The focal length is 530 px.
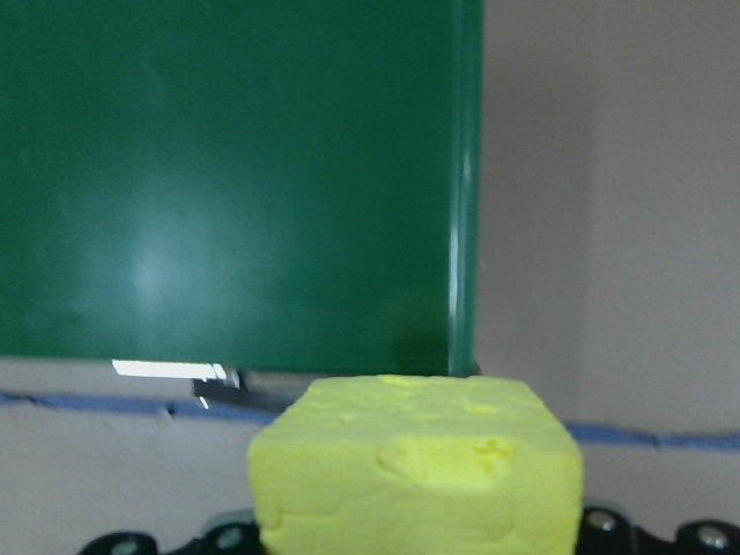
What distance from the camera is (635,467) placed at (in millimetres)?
241

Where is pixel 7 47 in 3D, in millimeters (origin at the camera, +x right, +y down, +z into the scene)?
(-130, -81, 187)

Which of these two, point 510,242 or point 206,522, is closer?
point 510,242

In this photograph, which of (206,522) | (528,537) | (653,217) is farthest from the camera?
(206,522)

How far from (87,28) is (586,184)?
19.9cm

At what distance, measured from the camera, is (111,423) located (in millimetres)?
289

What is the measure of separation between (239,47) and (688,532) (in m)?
0.18

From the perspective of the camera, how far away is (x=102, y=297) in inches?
7.71

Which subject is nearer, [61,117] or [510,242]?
[61,117]

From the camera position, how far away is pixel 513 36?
0.22 meters

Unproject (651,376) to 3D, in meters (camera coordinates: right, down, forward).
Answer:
(0.122, 0.044, 0.236)

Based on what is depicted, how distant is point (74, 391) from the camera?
0.951 ft

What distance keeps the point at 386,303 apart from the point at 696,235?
14.1 cm

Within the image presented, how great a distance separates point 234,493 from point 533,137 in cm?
23.0

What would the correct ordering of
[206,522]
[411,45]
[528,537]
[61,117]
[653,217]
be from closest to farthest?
[528,537], [411,45], [61,117], [653,217], [206,522]

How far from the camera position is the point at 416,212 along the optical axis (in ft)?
0.57

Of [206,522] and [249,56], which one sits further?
[206,522]

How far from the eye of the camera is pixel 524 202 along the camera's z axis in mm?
233

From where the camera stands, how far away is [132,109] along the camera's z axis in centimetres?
18.3

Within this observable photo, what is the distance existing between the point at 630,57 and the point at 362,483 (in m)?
0.20

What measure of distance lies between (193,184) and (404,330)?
8.8 cm

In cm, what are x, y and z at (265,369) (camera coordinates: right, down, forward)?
(-3.9, 3.3, 19.0)

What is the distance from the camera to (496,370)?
0.810 feet
